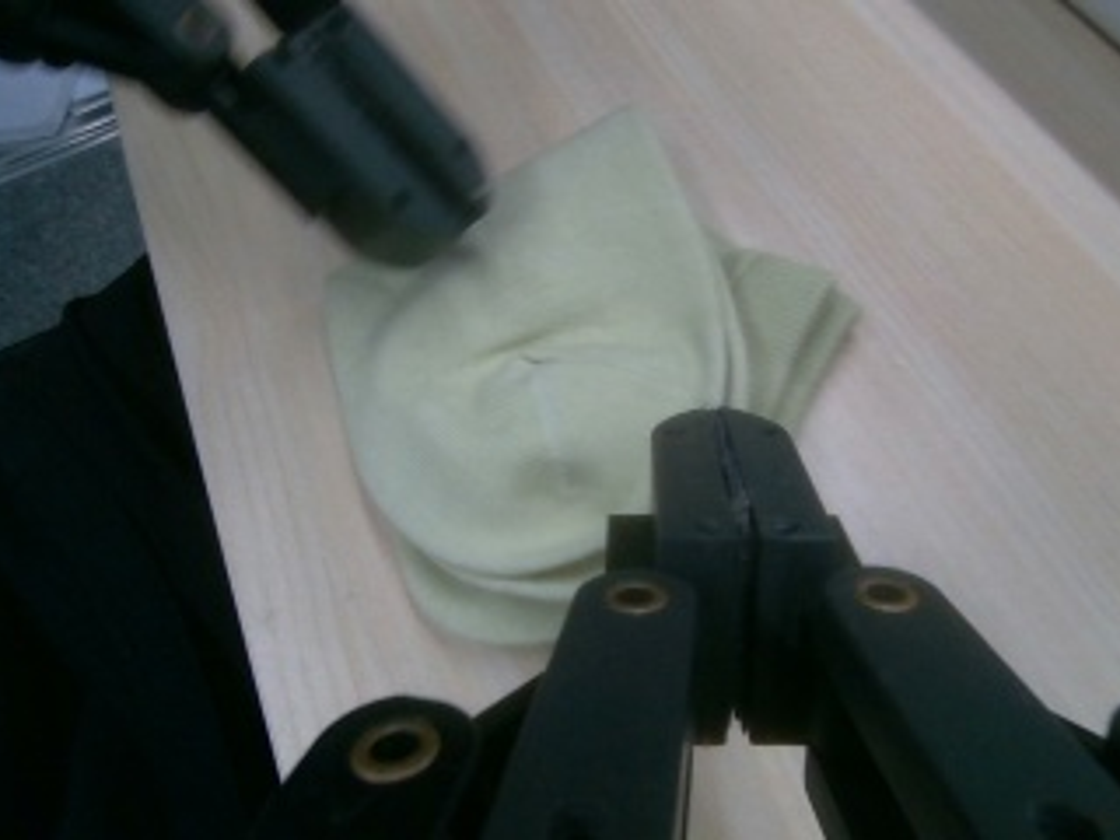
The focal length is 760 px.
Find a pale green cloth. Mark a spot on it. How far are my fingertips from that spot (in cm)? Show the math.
Where the fingertips would meet: pixel (702, 464), depth ≈ 11.2 cm
Pale green cloth: pixel (596, 323), depth ≈ 15.7 cm
Forward = object depth - fingertip depth = 15.7 - 11.2 = 4.5 cm
Right of the fingertips ≈ -1.8 cm
Down from the fingertips ≈ -2.6 cm
Distance = √(forward² + right² + down²) = √(4.5² + (-1.8)² + (-2.6)²) = 5.5 cm
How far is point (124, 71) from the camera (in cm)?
11.3
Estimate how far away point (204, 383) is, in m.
0.169
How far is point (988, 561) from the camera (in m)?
0.141
